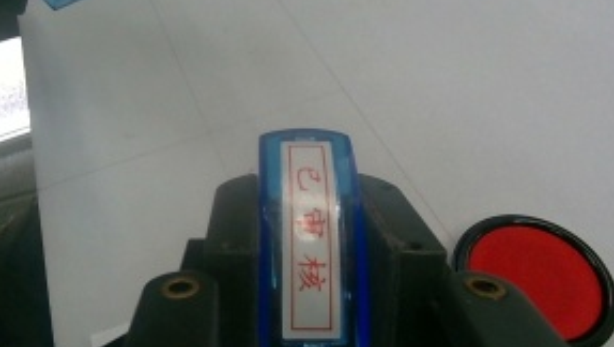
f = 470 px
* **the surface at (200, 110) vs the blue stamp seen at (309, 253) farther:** The surface at (200, 110).
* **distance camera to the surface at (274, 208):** 0.089 meters.
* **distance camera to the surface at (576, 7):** 0.361 meters.
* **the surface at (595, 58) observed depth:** 0.327 meters.
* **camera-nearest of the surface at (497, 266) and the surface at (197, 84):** The surface at (497, 266).
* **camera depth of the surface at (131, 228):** 0.245 meters.
